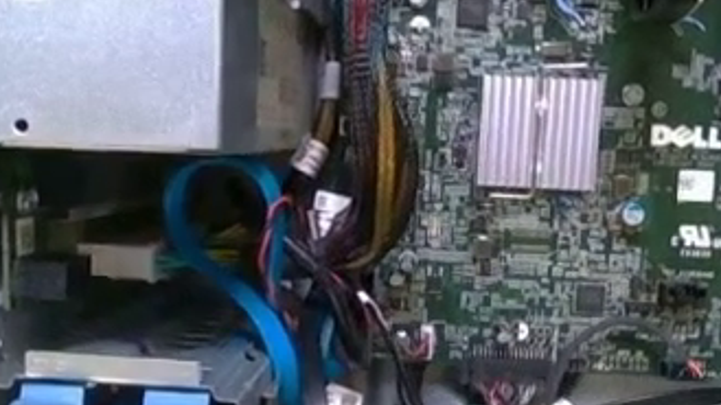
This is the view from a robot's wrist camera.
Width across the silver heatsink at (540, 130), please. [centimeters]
4.3 cm
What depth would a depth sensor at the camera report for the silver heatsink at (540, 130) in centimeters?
31.5 cm
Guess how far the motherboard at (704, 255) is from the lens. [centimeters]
32.6 cm
